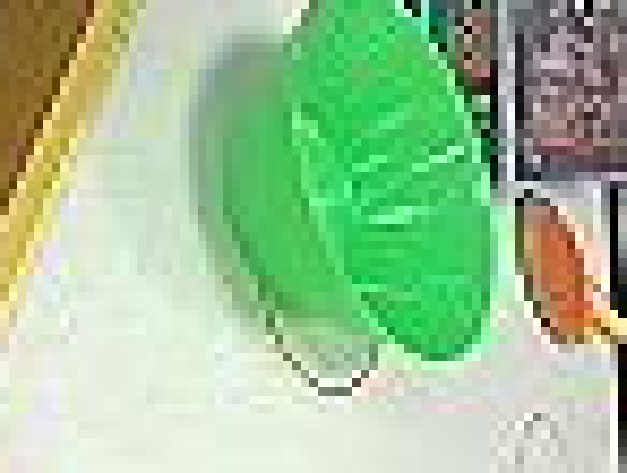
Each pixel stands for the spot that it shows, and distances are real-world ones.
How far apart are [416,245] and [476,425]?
0.193 meters

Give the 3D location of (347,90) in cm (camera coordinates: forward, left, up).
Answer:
(47.5, -2.0, 8.8)

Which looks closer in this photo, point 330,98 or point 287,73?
point 287,73

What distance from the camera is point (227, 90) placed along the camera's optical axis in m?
0.430

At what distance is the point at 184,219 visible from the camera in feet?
1.240

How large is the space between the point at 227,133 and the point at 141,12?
0.073 meters

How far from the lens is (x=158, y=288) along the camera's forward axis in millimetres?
353

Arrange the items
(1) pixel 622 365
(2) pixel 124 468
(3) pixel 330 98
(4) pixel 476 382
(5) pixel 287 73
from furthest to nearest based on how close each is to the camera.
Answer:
(1) pixel 622 365 > (4) pixel 476 382 > (3) pixel 330 98 > (5) pixel 287 73 > (2) pixel 124 468

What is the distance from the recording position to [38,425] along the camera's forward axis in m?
0.282

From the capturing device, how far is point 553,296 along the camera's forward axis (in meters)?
0.777

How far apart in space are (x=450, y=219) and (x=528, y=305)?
0.289 metres

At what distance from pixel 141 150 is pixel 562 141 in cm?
43.0

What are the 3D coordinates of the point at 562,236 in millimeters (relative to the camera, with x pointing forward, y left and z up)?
(834, -256, -1)

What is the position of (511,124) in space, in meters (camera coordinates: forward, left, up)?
(0.576, -0.140, 0.080)

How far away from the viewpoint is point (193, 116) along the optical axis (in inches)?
15.79

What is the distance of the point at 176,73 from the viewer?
39.8 centimetres

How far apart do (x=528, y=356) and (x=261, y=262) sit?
0.404 metres

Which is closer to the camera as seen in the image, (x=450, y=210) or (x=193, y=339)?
(x=193, y=339)

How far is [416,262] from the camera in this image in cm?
48.0

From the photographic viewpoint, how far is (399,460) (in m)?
0.500

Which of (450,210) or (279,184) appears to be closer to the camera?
(279,184)

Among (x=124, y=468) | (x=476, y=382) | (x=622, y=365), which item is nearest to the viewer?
(x=124, y=468)

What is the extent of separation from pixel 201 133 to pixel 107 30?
0.265 ft
